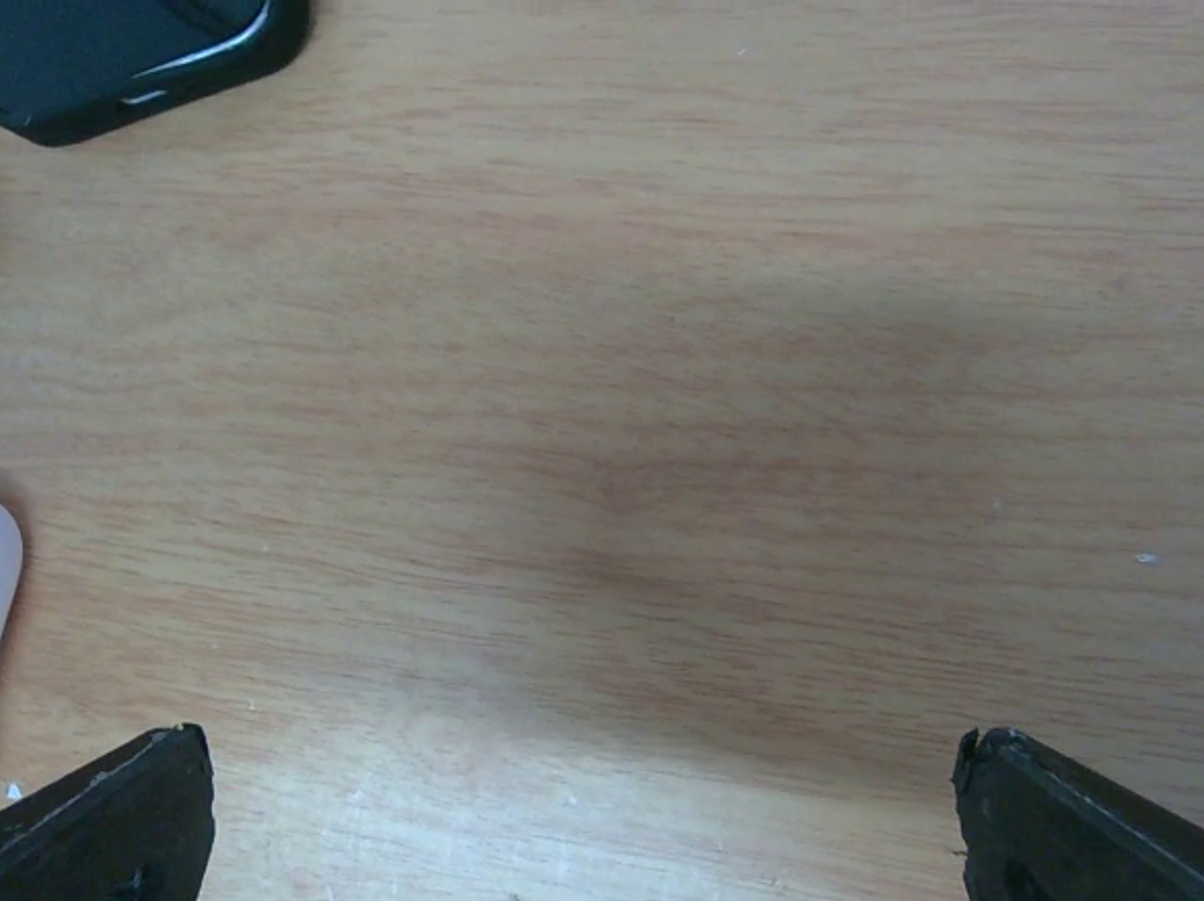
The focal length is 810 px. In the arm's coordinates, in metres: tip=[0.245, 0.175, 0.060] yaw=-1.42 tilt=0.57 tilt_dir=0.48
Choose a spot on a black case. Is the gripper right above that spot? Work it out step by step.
Black case: at (68, 70)
Going straight down, the gripper lands at: (642, 698)
Error right in the image: about -0.116 m
Error up in the image: about 0.126 m
Image right, in the arm's axes = (cos(yaw), sin(yaw)) = (cos(-1.42), sin(-1.42)) = (0.150, -0.989)
Image up, in the arm's axes = (-sin(yaw), cos(yaw)) = (0.989, 0.150)
Move = error right * image right + error up * image up = -0.116 * (0.150, -0.989) + 0.126 * (0.989, 0.150) = (0.107, 0.134) m
Goal = tip + move = (0.245, 0.175) + (0.107, 0.134) = (0.352, 0.309) m
Distance to move = sqrt(0.107^2 + 0.134^2) = 0.171 m
Lined up (within 0.02 m)? 0.171 >= 0.02, so no
